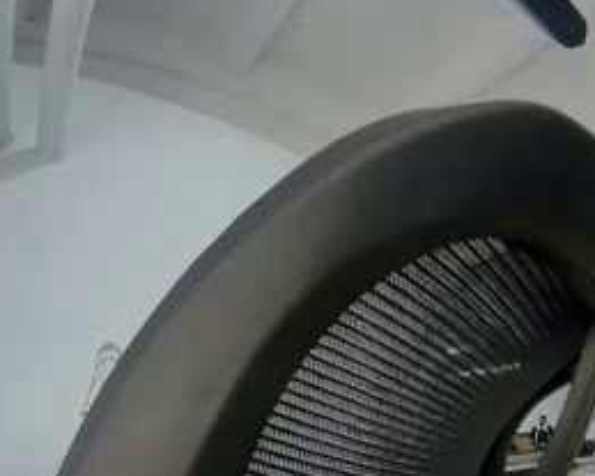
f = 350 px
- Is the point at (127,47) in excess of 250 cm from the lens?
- No.
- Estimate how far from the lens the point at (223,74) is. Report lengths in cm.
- Maybe 216.0 cm.
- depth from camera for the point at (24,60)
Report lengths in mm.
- Maybe 1307 mm.
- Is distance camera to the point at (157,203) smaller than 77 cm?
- No.
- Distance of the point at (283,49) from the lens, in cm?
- Roughly 241.3 cm from the viewpoint.
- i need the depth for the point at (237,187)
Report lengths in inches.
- Roughly 59.4 in from the viewpoint.
